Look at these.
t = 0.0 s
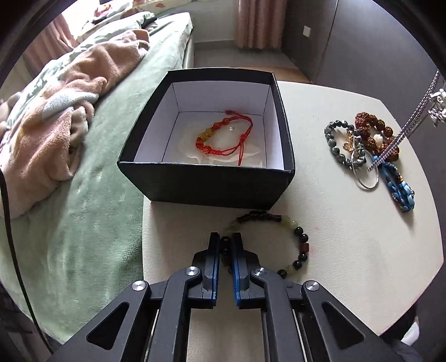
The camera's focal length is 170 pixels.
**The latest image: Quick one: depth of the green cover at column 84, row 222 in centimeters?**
13.4 cm.

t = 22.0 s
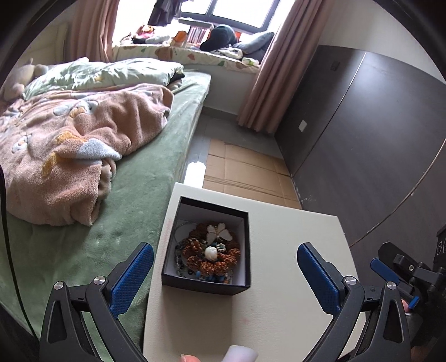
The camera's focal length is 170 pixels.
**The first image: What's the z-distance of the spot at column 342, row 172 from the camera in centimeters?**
15.3 cm.

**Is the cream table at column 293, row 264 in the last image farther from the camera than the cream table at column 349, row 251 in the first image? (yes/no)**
Yes.

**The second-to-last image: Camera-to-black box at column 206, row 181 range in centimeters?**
10.1 cm.

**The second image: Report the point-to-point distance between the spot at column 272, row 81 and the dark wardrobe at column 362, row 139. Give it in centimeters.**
97.9 cm.

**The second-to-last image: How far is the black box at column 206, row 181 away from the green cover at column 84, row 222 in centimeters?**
14.6 cm.

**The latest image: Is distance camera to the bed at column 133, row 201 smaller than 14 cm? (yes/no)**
No.

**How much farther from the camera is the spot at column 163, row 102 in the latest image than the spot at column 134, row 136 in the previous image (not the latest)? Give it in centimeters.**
41.0 cm.

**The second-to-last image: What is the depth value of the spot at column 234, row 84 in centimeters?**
14.5 cm.

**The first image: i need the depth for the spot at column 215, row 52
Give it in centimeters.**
114.8 cm.

